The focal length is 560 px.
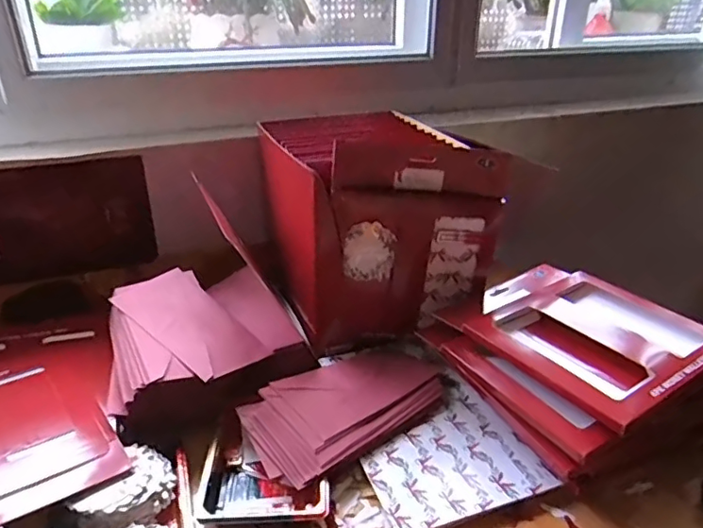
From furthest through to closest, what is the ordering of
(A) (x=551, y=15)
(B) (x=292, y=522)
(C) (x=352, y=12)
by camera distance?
(C) (x=352, y=12)
(A) (x=551, y=15)
(B) (x=292, y=522)

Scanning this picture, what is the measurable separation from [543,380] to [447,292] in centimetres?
18.4

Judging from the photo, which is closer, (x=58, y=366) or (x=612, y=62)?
(x=58, y=366)

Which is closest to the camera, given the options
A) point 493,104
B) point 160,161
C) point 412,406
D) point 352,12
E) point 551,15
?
point 412,406

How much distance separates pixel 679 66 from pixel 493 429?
0.864 metres

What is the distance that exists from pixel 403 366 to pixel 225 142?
1.238 ft

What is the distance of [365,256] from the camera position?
63.2 centimetres

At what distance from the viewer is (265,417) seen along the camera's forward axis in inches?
20.92

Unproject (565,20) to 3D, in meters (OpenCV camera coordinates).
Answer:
(0.393, -0.445, 1.051)

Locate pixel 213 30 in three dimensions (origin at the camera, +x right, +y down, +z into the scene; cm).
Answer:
(-26.1, -43.9, 108.1)

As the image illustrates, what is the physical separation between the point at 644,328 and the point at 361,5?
1079 mm

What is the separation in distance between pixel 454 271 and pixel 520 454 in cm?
21.8

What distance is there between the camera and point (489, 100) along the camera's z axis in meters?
0.967

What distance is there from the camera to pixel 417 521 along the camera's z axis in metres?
0.462

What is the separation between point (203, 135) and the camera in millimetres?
750

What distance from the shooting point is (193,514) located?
1.528ft

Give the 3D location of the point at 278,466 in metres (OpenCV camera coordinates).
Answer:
(-0.066, 0.183, 0.496)

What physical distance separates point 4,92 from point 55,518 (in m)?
0.522

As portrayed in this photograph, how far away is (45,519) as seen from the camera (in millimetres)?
466

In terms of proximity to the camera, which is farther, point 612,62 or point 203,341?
point 612,62

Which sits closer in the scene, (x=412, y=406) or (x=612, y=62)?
(x=412, y=406)

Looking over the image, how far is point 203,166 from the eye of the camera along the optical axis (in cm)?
76.1

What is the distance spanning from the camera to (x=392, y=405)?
0.576m
